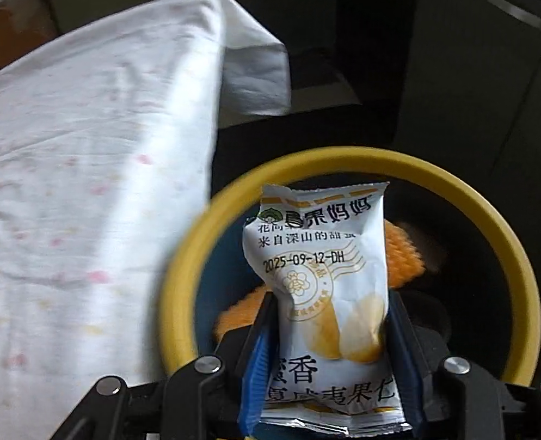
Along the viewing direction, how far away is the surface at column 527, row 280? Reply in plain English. The surface at column 527, row 280 has a depth from the camera of 16.0cm.
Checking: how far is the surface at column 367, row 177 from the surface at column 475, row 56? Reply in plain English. A string stretched from the surface at column 367, row 177 to the surface at column 475, row 56 would measure 46.4cm.
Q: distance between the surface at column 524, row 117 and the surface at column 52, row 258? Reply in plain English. The surface at column 524, row 117 and the surface at column 52, row 258 are 61.2cm apart.
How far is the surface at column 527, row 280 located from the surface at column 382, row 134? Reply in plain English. The surface at column 527, row 280 and the surface at column 382, row 134 sit about 99.2cm from each other.
